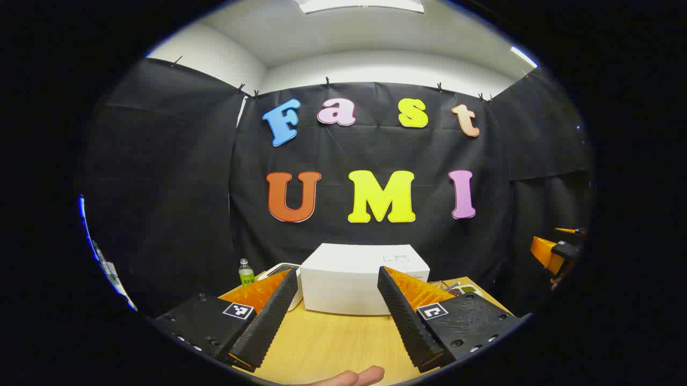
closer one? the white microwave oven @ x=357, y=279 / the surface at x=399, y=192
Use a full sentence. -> For the white microwave oven @ x=357, y=279 versus the surface at x=399, y=192, closer to the camera is the white microwave oven @ x=357, y=279.
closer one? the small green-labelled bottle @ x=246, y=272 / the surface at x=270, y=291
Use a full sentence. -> For the small green-labelled bottle @ x=246, y=272 versus the surface at x=270, y=291, closer to the camera is the surface at x=270, y=291.
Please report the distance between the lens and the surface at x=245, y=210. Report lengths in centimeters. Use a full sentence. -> From the lens, the surface at x=245, y=210 is about 81.7 cm away.
